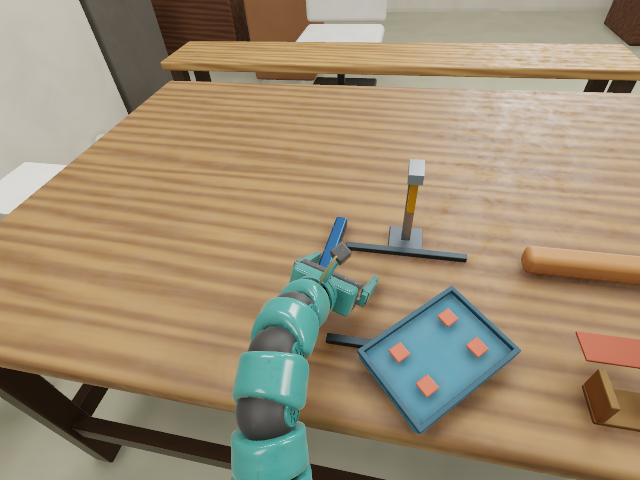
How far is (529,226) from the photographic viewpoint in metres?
0.799

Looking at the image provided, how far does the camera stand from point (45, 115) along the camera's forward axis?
2243 millimetres

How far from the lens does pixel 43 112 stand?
2229 mm

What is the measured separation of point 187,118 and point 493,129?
977mm

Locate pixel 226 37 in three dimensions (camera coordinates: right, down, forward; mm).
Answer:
(-945, -2046, 3763)

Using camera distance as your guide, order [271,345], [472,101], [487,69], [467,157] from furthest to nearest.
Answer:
1. [487,69]
2. [472,101]
3. [467,157]
4. [271,345]

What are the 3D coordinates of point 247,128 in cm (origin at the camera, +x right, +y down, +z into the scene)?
(-23.1, -35.5, 118.6)

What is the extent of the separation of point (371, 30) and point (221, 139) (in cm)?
225.4

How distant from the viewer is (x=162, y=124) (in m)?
1.238

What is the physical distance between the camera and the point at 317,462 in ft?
4.116

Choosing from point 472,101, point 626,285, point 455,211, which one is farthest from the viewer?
point 472,101

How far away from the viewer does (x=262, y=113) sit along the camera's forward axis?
4.123ft

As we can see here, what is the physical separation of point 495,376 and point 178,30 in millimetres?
4356

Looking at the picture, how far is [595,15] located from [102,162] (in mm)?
5965

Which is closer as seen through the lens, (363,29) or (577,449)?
(577,449)

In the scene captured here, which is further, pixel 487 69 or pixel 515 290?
pixel 487 69

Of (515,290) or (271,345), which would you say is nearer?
(271,345)

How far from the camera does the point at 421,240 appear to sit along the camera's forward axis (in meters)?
0.774

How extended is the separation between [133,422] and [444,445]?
4.221 ft

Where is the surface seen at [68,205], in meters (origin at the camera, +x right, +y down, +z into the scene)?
(-0.636, -0.087, 0.942)

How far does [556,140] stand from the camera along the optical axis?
1.038 meters

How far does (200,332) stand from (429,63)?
189.9cm

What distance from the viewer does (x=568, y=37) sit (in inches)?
161.76
